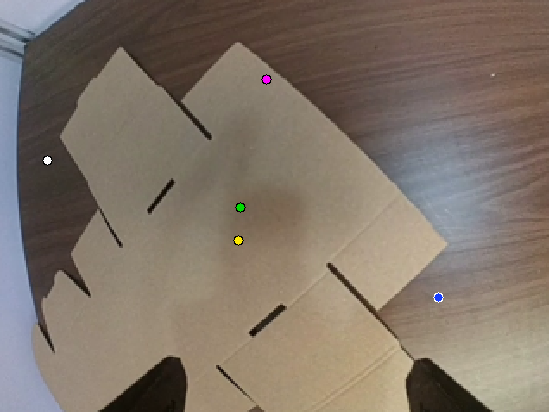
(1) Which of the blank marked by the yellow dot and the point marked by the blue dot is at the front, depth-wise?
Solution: The point marked by the blue dot.
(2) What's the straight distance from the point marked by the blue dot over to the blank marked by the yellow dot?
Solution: Approx. 12.7 cm.
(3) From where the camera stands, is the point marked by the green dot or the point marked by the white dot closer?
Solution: The point marked by the green dot.
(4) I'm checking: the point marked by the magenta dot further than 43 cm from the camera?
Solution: No.
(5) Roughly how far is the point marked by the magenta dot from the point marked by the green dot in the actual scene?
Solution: Approx. 8.4 cm.
